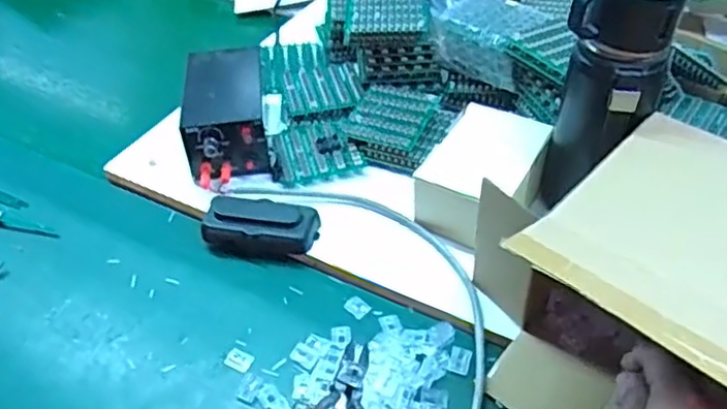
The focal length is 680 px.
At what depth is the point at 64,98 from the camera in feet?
2.779

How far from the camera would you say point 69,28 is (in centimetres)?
119.6

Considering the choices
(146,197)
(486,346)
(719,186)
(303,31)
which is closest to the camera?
(719,186)

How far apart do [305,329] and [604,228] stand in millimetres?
255

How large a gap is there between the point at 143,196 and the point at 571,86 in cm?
43.7

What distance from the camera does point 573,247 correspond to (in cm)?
44.9

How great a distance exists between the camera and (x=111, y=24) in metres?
1.183

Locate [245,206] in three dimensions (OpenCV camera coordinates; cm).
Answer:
(-11.3, 0.1, 64.8)

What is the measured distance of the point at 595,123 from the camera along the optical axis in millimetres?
560

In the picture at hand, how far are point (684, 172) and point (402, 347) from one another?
25.4cm

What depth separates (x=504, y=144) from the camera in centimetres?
62.4

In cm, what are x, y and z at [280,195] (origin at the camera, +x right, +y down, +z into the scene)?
(-8.3, -0.9, 68.1)

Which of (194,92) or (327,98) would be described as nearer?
(194,92)

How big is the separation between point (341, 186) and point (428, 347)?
8.20 inches

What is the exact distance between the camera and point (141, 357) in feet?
1.863

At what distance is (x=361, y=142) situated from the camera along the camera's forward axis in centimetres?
70.7

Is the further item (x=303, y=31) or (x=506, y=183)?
(x=303, y=31)

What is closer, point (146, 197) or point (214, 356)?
point (214, 356)

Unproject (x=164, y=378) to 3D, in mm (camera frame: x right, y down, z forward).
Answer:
(-162, 142, 554)

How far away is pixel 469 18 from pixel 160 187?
1.235 feet

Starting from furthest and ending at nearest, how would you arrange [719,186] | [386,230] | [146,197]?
[146,197] → [386,230] → [719,186]

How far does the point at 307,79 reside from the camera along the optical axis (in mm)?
789

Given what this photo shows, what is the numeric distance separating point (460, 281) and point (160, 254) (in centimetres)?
28.5
